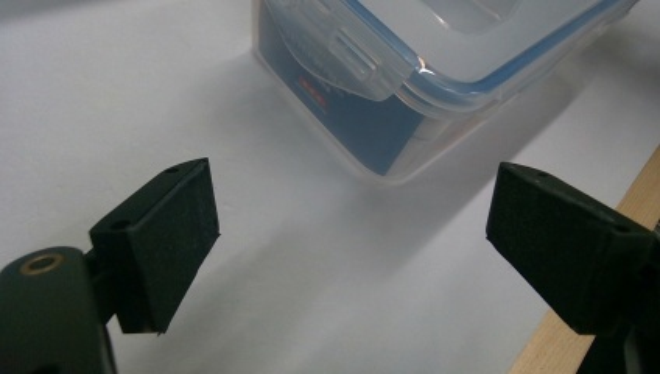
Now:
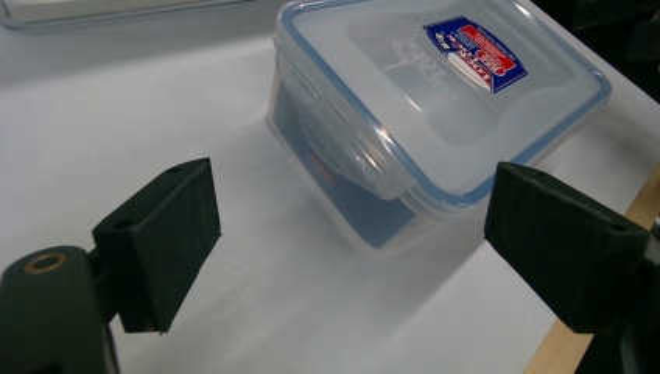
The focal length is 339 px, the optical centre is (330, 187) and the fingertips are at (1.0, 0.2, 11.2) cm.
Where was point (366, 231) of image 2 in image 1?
[369, 156]
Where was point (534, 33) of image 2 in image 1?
out of view
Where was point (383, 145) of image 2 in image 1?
[372, 33]
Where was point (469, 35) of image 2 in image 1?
out of view
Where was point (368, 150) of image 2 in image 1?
[356, 43]
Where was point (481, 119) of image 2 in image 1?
[492, 5]
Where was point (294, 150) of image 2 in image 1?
[283, 78]
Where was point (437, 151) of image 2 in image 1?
[439, 39]
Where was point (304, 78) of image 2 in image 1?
out of view
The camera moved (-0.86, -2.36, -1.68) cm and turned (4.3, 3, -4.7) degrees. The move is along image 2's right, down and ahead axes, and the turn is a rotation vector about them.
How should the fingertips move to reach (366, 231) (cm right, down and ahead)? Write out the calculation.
Same point in image 1: (369, 156)
Lens distortion: small
Without the rotation = (369, 156) rotated by (-4.3, -3, 4.7) degrees = (352, 184)
Shift in y = 184 - 231 = -47 px
Pixels from centre = 184 - 187 = -3 px
Depth = (focal length * move down - pixels from centre * move ahead) / shift = (339 * (-2.36) - (-3) * (-1.68)) / (-47) = (-800.04 - 5.04) / (-47) = -805.08 / (-47) = 17.1 cm
Right of the camera = (x - centre x) * depth / focal length = (366 - 330) * 17.1 / 339 = 1.8 cm
Down from the camera = (y - centre y) * depth / focal length = (231 - 187) * 17.1 / 339 = 2.2 cm
Offset = (right, down, depth) - fingertips = (1.8, 2.2, 17.1) - (1.0, 0.2, 11.2) = (0.8, 2.0, 5.9) cm
Is that point where the fingertips would close? no
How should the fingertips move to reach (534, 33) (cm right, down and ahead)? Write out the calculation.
Same point in image 1: out of view, so can't triangulate
Depth: about 22.2 cm
Right of the camera: about 13.5 cm
Down from the camera: about -10.2 cm
Offset = (right, down, depth) - fingertips = (13.5, -10.2, 22.2) - (1.0, 0.2, 11.2) = (12.5, -10.4, 11.0) cm
Is that point where the fingertips would close? no
